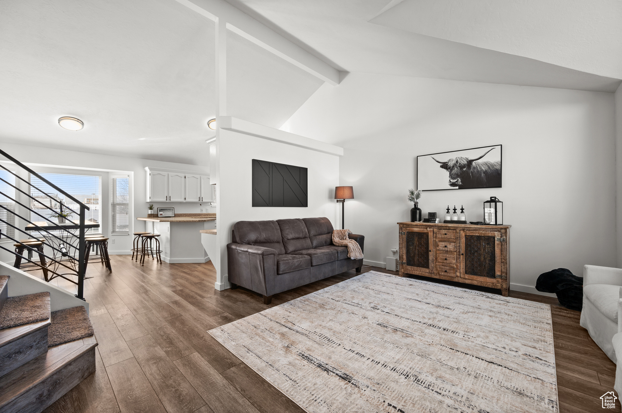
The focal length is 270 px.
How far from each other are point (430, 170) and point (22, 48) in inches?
244

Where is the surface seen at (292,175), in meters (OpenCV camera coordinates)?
(-0.35, -0.58, 5.03)

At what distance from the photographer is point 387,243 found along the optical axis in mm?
5168

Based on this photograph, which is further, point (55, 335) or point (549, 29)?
point (549, 29)

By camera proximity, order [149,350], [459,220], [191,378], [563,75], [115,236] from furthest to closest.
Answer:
[115,236] > [459,220] > [563,75] > [149,350] > [191,378]

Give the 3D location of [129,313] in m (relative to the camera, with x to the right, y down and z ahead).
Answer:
(-1.98, 1.18, 2.92)

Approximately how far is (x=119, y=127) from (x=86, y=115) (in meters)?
0.61

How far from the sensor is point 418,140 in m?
4.82

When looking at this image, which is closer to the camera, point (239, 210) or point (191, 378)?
point (191, 378)

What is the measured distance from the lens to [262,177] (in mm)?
4477

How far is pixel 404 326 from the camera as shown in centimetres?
263

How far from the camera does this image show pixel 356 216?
5695 millimetres

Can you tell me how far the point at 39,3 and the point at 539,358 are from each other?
6206 millimetres

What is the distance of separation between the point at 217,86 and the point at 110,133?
3.44 metres

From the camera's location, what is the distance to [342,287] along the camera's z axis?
12.9 ft

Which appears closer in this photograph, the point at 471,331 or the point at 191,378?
the point at 191,378

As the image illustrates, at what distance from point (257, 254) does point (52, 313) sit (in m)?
1.88

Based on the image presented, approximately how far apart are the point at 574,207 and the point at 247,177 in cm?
449

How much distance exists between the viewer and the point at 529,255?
148 inches

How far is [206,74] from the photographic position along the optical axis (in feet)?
16.1

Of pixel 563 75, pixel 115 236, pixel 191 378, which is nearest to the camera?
pixel 191 378

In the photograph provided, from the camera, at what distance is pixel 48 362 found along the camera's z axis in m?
1.68

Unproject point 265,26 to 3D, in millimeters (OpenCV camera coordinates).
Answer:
(-747, -2938, 4371)
